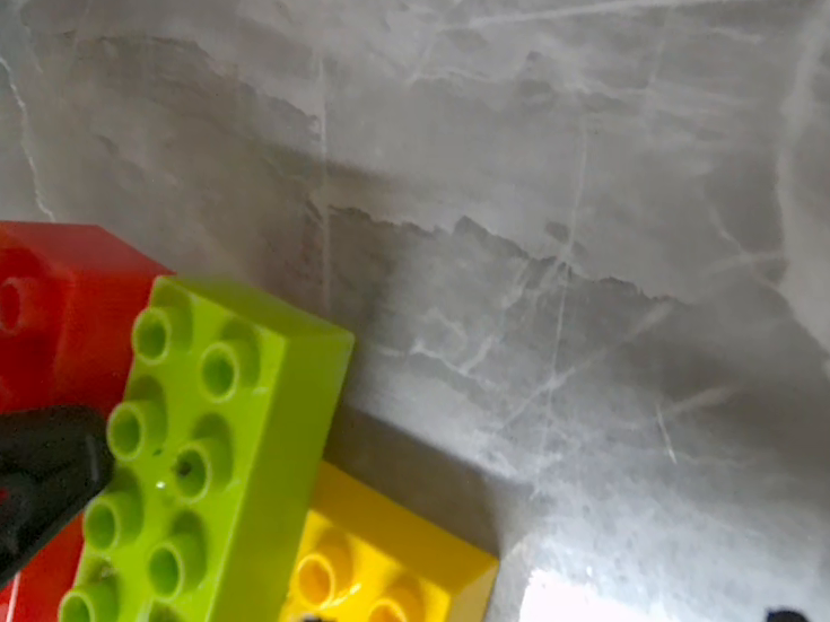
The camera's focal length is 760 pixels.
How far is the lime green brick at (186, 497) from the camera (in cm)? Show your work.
True size: about 3.4 cm
Edges: (115, 478), (303, 529)
Size in the image = sqrt((303 - 115)^2 + (529 - 478)^2) = 195 px
Depth = focal length * true size / size in the image = 760 * 3.4 / 195 = 13.3 cm
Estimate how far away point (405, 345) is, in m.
0.155
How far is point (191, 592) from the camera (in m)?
0.127
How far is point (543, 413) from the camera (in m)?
0.142
